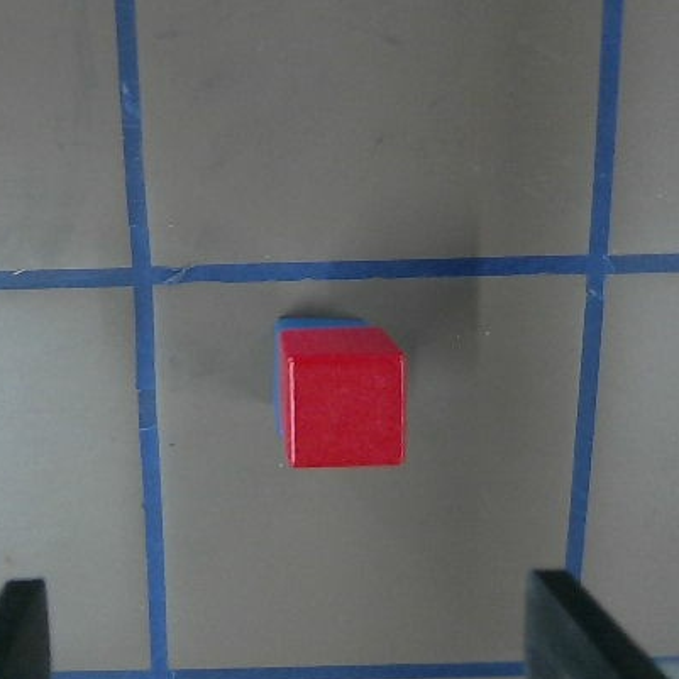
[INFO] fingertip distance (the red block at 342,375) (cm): 17.4
